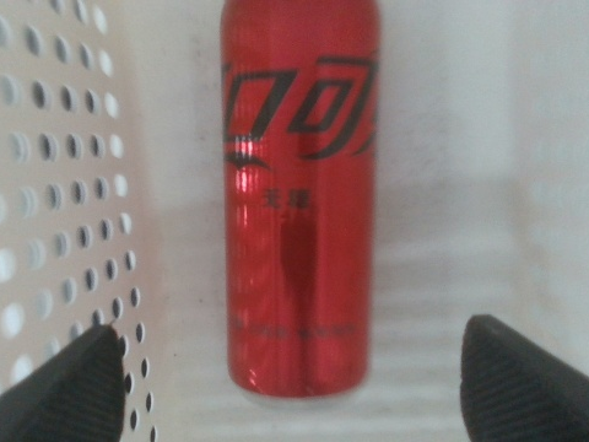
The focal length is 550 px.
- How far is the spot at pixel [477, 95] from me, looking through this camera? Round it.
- Around 0.23 meters.
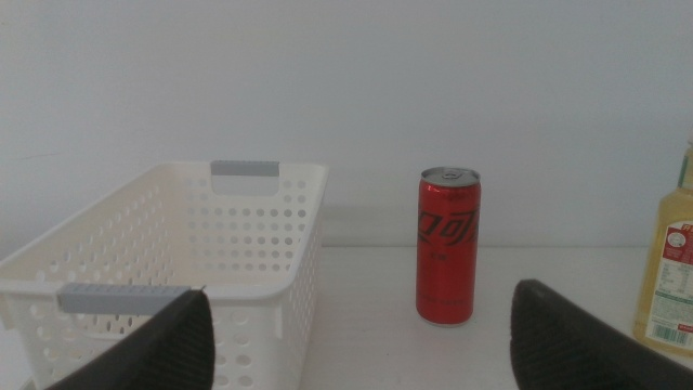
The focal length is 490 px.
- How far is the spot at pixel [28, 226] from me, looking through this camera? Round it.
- Around 0.68 meters.
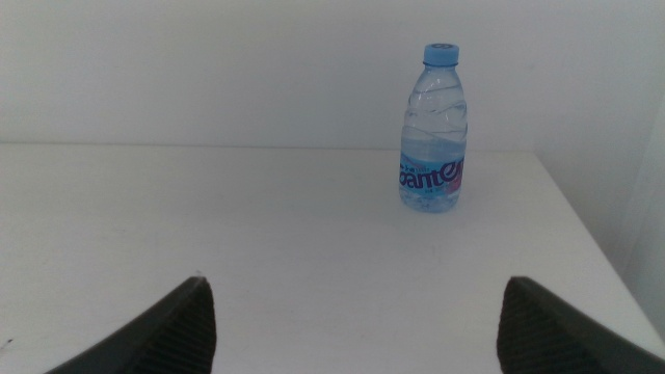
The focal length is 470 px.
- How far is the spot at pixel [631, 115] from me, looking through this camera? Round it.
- Around 0.59 meters.
